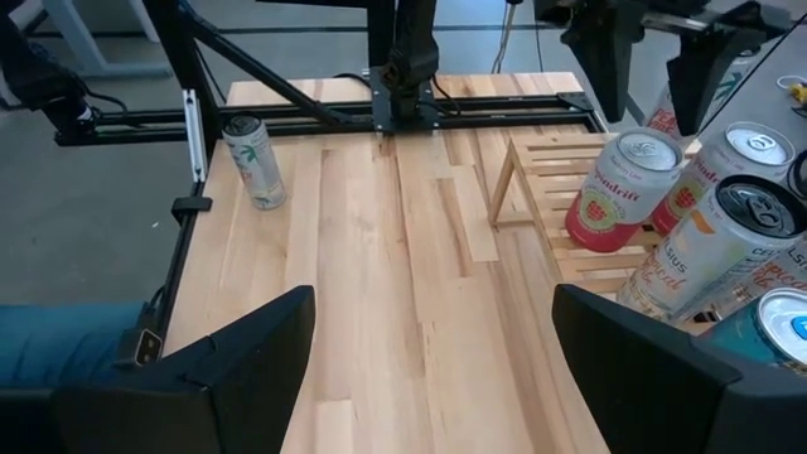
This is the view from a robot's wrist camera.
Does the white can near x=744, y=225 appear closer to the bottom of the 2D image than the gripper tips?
no

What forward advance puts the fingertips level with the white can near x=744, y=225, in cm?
14.4 cm

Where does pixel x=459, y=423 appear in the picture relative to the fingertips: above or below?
below

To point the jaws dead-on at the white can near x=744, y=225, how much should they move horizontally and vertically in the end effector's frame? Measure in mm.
207 mm to the right; 31 mm down

